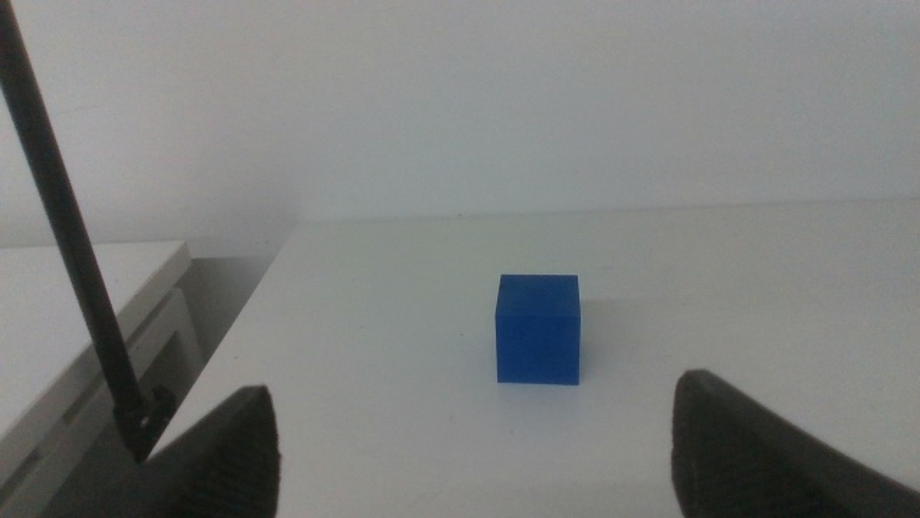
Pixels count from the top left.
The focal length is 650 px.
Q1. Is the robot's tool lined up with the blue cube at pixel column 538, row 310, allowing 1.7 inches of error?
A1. no

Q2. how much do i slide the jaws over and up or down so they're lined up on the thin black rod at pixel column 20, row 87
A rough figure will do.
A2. 10 inches to the left, 1 inch up

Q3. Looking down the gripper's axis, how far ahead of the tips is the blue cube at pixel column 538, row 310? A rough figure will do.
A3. 10 inches

